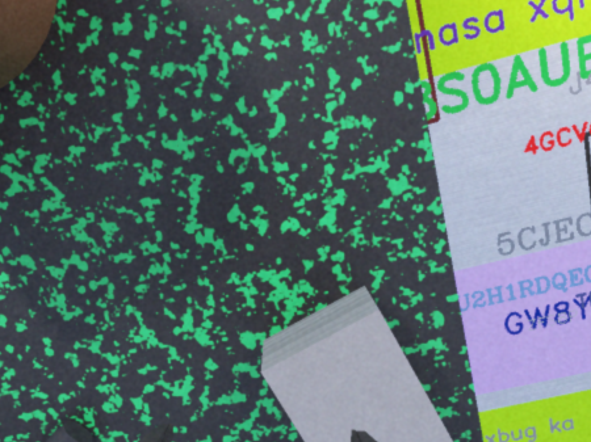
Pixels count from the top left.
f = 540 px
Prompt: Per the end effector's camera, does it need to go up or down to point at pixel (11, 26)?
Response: Up.

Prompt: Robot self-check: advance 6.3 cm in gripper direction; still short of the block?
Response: No.

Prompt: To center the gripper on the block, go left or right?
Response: Right.

